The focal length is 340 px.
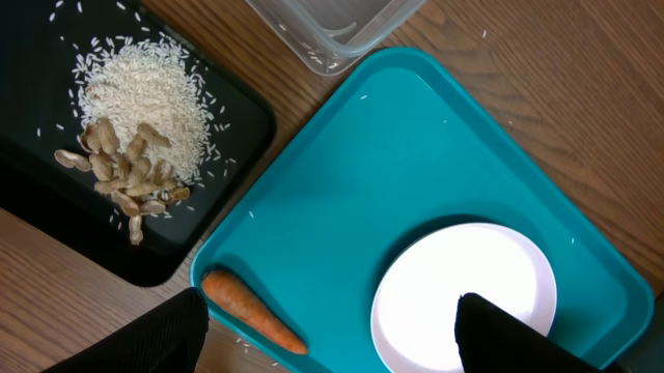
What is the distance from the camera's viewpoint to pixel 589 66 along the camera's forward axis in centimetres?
30.5

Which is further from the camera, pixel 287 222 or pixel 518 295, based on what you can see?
pixel 518 295

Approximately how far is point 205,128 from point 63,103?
0.115 meters

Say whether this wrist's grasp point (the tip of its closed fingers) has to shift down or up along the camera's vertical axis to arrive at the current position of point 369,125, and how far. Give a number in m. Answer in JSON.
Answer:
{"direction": "up", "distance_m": 0.088}

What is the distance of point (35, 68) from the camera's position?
0.267m

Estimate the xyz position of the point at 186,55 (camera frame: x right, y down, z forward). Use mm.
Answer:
(-119, -108, 273)

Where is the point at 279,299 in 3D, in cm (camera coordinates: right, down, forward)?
(-5.2, 11.0, 32.8)

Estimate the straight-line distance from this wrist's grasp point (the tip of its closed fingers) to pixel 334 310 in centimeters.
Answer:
25.6

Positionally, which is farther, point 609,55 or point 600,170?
point 600,170

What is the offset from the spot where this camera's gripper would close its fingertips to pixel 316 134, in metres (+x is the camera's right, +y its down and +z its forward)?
(-0.013, -0.080, 0.199)

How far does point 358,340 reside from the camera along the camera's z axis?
0.346 m

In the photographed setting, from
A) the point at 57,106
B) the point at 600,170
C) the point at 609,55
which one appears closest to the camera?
the point at 57,106

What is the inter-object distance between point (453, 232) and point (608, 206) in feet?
0.551

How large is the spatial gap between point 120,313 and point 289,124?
242mm

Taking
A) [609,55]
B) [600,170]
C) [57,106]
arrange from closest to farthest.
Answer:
[57,106]
[609,55]
[600,170]

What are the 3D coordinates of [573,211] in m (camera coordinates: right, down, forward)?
(0.232, 0.023, 0.322)

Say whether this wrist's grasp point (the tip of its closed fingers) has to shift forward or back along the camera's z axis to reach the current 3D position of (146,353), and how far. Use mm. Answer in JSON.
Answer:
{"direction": "back", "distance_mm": 29}

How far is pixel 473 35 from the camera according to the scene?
0.290 meters

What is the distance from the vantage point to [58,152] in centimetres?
27.9

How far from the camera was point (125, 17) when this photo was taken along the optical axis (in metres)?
0.264

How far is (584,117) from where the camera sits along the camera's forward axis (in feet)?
1.035

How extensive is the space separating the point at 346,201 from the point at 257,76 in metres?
0.134

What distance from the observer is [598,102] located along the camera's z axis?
31.3 cm

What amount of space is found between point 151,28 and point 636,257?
20.30 inches

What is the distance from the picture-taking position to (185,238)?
0.307 meters

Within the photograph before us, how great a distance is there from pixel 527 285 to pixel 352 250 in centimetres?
18.4
